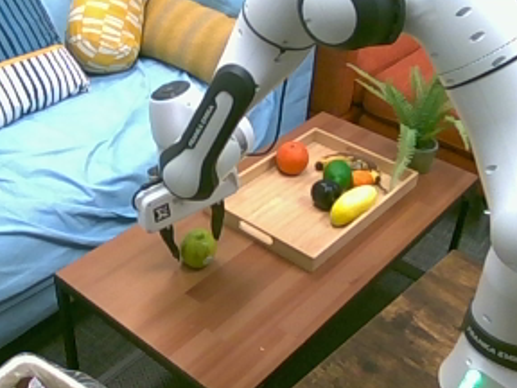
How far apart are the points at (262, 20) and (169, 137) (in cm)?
30.4
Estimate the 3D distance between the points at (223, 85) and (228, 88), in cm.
0.9
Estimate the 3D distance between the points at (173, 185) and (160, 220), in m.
0.18
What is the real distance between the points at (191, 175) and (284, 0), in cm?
29.8
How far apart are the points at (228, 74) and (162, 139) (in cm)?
24.2
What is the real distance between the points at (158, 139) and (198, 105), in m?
0.09
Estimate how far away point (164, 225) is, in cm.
127.2
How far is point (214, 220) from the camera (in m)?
1.34
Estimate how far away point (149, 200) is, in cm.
122.8
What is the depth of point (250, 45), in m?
0.95
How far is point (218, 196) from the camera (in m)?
1.30
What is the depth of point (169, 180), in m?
1.09
